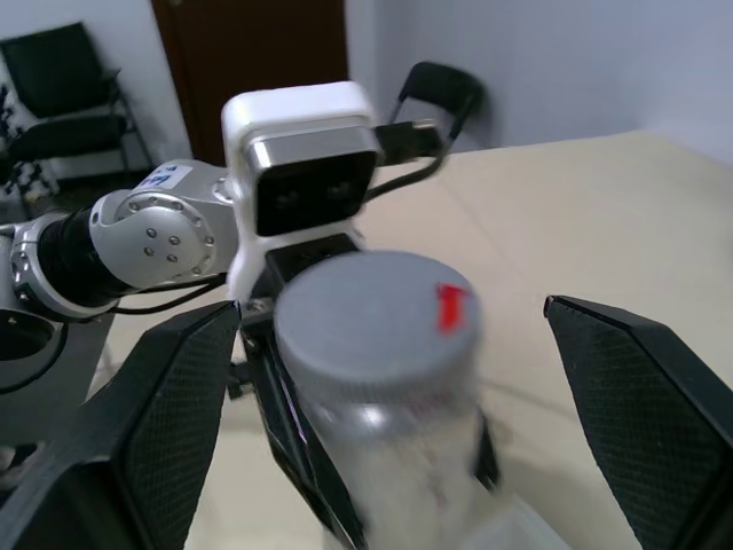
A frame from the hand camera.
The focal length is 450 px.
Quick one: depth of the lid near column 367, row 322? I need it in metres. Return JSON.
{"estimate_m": 0.093}
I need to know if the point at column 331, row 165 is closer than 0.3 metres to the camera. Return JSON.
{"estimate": true}
